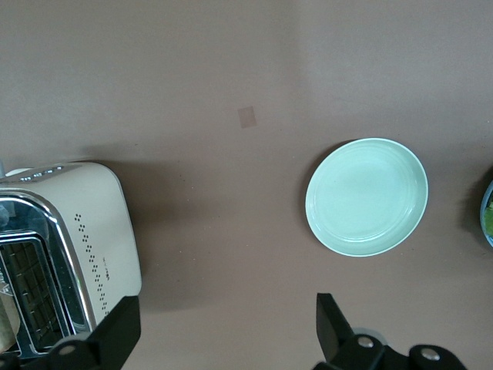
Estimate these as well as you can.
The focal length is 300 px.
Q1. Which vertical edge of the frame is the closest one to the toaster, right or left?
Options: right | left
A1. left

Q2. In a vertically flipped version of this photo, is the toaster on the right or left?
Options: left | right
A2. left

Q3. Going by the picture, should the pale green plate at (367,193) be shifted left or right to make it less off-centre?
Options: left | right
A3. left

